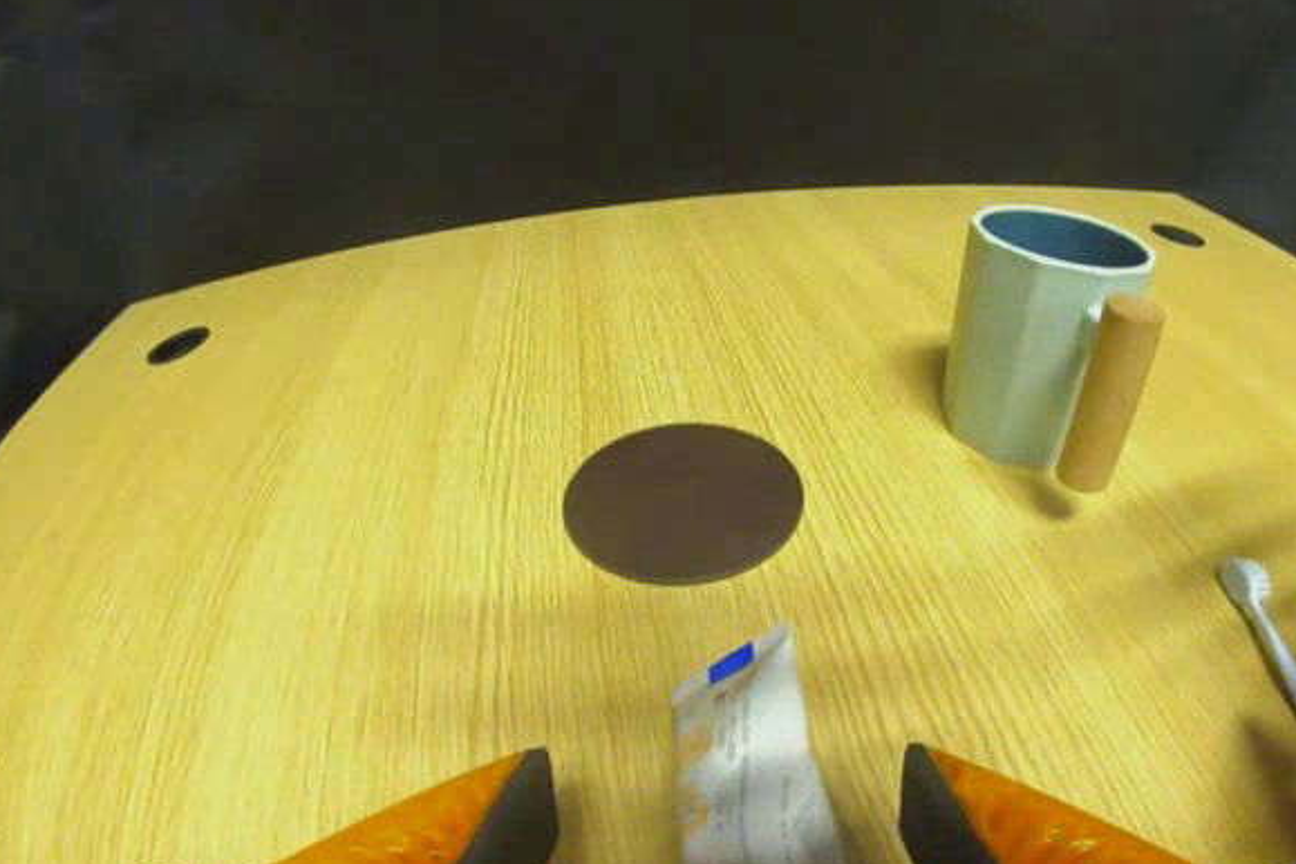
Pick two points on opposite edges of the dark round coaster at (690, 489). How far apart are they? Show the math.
True size ≈ 9.0 cm
Opposite edges: (565, 503), (802, 503)
Size in pixels = 802 - 565 = 237 px
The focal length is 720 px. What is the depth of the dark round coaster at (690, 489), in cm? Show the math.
Depth = focal length * true size / size in pixels = 720 * 9.0 / 237 = 27.3 cm
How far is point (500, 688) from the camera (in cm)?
20.1
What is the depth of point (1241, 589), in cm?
20.7
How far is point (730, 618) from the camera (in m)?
0.221
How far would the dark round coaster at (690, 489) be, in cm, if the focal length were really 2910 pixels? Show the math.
Depth = focal length * true size / size in pixels = 2910 * 9.0 / 237 = 110.5 cm
